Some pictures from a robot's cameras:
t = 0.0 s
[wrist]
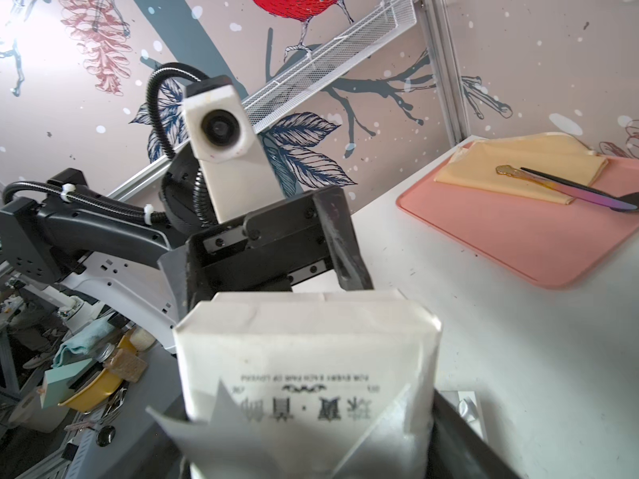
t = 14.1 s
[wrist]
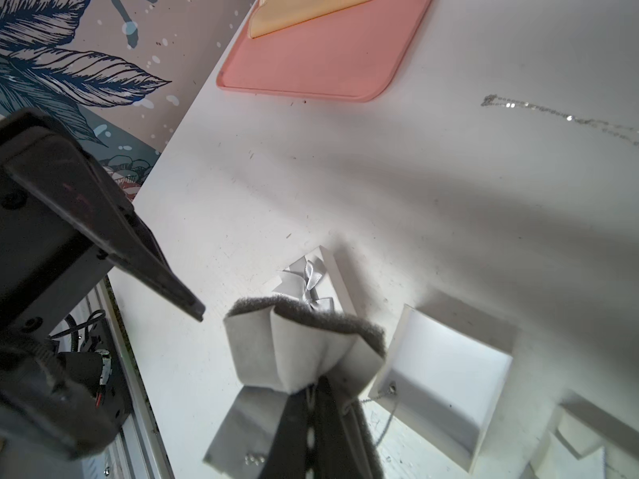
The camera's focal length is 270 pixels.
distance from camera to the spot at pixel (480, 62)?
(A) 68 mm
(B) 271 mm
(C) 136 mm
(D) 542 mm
B
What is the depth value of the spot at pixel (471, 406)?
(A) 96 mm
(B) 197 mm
B
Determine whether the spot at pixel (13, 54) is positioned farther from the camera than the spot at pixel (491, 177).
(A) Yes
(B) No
A
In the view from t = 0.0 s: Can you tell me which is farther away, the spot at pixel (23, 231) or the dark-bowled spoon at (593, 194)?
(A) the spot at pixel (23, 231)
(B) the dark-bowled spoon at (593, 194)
B
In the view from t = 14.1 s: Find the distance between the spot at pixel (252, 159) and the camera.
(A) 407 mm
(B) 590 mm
A
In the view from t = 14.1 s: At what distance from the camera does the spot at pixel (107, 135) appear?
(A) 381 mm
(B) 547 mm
B
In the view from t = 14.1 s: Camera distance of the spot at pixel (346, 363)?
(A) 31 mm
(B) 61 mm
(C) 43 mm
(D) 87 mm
D
